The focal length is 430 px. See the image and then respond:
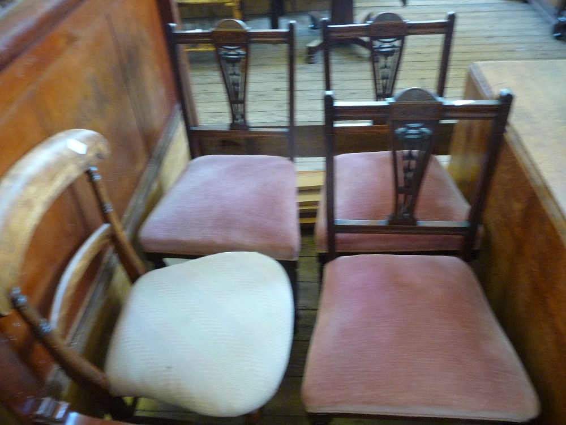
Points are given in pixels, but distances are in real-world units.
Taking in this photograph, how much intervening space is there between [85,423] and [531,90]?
1.47m

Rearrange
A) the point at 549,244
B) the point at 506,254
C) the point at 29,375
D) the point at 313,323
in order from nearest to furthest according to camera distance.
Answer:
the point at 29,375, the point at 549,244, the point at 506,254, the point at 313,323

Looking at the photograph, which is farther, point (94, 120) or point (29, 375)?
point (94, 120)

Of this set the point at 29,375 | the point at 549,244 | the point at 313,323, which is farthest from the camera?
the point at 313,323

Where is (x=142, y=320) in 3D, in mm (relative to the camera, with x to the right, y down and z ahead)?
(-326, 251, 995)

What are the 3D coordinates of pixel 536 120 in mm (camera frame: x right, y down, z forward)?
(711, -258, 1200)

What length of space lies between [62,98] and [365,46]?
2.49 metres

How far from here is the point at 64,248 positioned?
104cm

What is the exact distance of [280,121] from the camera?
2393 millimetres

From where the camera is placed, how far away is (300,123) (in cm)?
227

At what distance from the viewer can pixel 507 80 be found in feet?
4.55

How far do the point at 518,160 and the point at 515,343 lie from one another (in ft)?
1.56

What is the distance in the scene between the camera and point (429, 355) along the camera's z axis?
89cm

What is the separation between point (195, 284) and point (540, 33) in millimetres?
3393

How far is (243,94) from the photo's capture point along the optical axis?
4.77 feet

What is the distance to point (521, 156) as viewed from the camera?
1.09m

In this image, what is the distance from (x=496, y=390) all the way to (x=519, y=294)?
0.34m

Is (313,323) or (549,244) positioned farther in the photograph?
(313,323)

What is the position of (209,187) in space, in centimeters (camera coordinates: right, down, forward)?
(-23, -8, 137)

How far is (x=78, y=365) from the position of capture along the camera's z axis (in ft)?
2.89

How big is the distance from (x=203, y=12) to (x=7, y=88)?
3084mm

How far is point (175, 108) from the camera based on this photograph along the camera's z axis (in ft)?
6.19

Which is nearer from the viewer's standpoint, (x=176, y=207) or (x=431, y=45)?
(x=176, y=207)
